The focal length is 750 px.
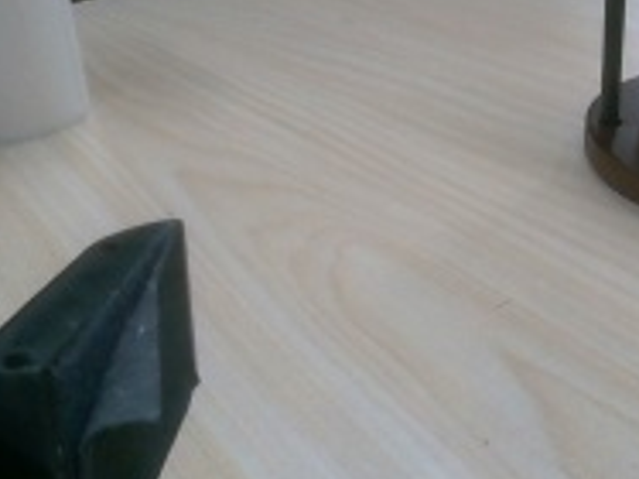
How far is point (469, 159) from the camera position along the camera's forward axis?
10.66 inches

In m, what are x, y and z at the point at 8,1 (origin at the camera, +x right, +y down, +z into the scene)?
(-0.120, -0.093, 0.297)

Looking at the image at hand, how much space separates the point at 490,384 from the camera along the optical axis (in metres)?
0.178

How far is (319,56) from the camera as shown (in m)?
0.375

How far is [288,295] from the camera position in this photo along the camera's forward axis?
21.8 centimetres

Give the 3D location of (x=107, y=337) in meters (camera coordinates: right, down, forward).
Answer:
(-0.021, 0.010, 0.078)

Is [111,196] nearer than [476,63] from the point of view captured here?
Yes

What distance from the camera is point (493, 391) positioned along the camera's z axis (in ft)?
0.577

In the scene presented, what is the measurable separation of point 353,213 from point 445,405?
9.1 cm

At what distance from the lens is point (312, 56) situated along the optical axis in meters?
0.376

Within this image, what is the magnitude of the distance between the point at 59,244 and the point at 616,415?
0.184m

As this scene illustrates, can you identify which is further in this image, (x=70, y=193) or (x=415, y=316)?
(x=70, y=193)

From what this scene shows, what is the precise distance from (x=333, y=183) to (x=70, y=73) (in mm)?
138

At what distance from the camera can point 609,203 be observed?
23.5cm

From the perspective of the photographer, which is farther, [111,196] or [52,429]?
[111,196]

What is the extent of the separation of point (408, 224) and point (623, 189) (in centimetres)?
7.1

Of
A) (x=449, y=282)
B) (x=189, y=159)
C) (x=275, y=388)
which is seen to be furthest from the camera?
(x=189, y=159)

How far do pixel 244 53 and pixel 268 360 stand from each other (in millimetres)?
234

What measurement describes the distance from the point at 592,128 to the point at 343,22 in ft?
0.655

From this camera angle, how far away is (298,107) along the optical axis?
1.067 feet

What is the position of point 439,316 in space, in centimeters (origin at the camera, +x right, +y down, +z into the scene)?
(3.3, 2.1, 20.1)

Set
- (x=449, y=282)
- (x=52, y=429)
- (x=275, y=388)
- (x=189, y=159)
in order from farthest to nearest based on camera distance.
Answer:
1. (x=189, y=159)
2. (x=449, y=282)
3. (x=275, y=388)
4. (x=52, y=429)

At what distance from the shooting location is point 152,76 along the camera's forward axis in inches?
14.83
